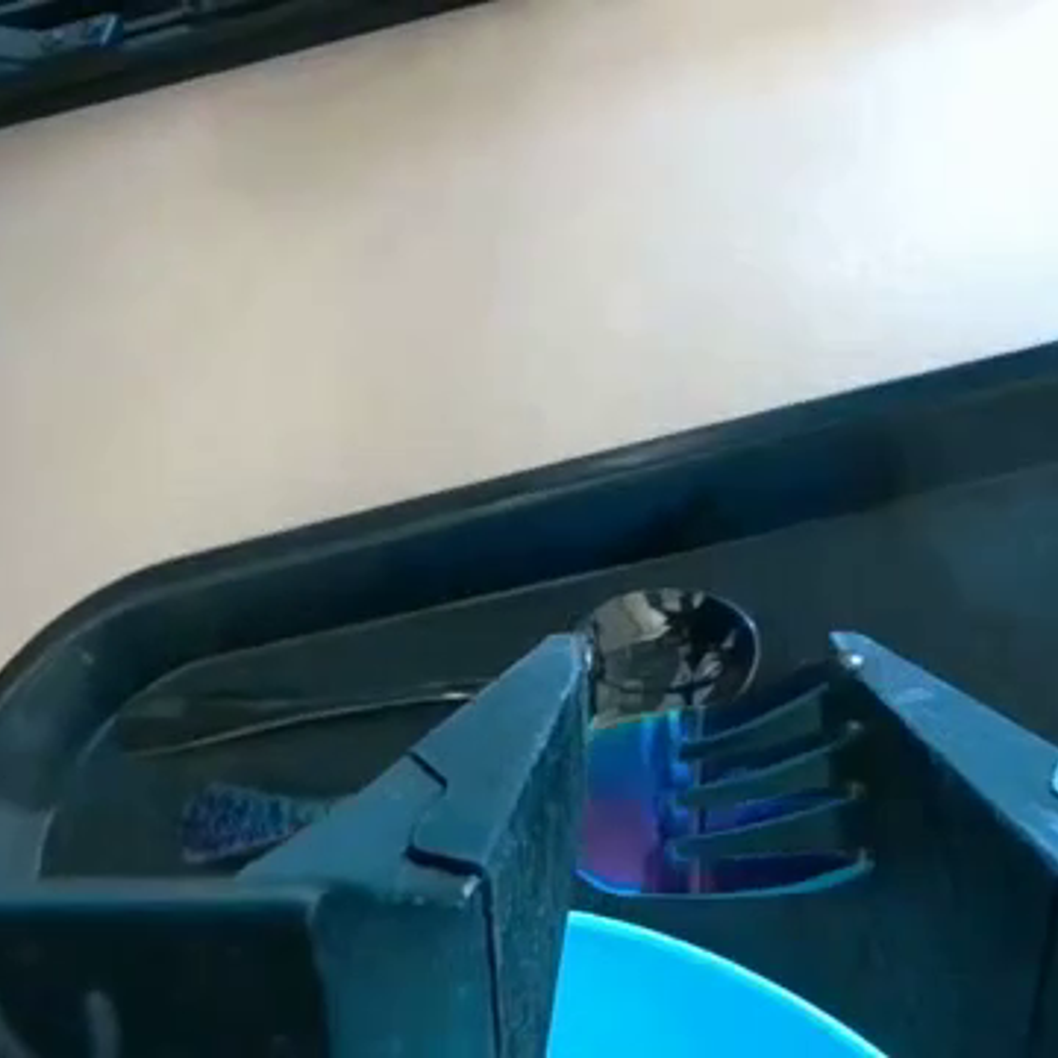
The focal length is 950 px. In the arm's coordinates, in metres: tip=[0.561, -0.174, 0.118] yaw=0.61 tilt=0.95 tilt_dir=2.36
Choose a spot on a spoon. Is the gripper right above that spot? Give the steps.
Spoon: at (668, 639)
Where the gripper would land: (815, 900)
Gap right in the image ≈ -0.031 m
Gap up in the image ≈ 0.063 m
Image right, in the arm's axes = (cos(yaw), sin(yaw)) = (cos(0.61), sin(0.61)) = (0.820, 0.573)
Image up, in the arm's axes = (-sin(yaw), cos(yaw)) = (-0.573, 0.820)
Move = gap right × image right + gap up × image up = -0.031 × (0.820, 0.573) + 0.063 × (-0.573, 0.820) = (-0.062, 0.034) m
Goal = tip + move = (0.561, -0.174) + (-0.062, 0.034) = (0.499, -0.140) m
Distance to move = √((-0.062)² + 0.034²) = 0.071 m
Lined up (within 0.02 m)? 0.071 ≥ 0.02, so no
